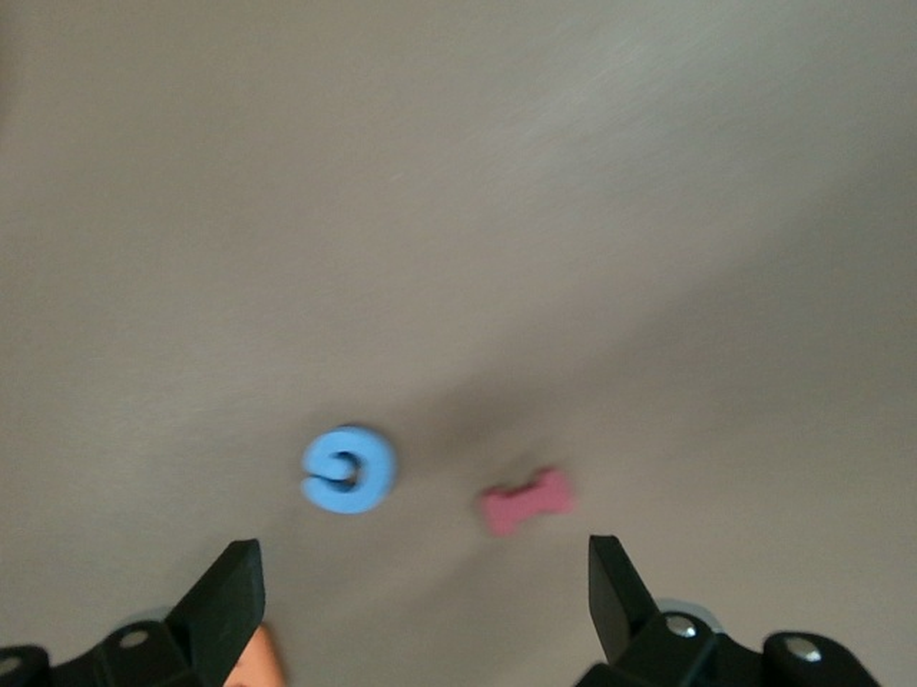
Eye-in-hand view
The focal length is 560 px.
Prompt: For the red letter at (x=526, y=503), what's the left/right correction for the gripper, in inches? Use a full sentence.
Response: Seen from the wrist camera, the red letter at (x=526, y=503) is offset from the fingertips by 1.4 inches right.

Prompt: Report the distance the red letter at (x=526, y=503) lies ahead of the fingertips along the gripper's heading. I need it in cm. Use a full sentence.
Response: Along where the gripper points, the separation between its tips and the red letter at (x=526, y=503) is 4.2 centimeters.

